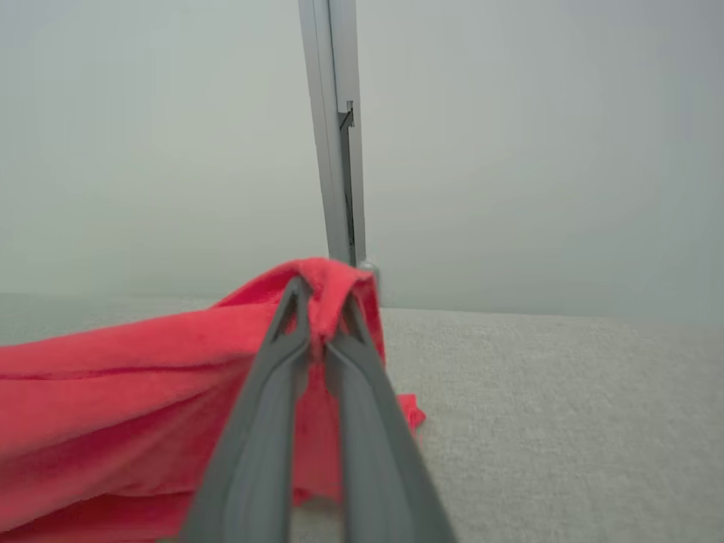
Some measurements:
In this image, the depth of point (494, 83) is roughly 46 cm.
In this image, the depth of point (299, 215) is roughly 60 cm.
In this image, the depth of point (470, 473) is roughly 22 cm.
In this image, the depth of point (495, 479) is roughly 22 cm.
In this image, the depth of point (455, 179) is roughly 54 cm.
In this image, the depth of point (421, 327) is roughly 34 cm.
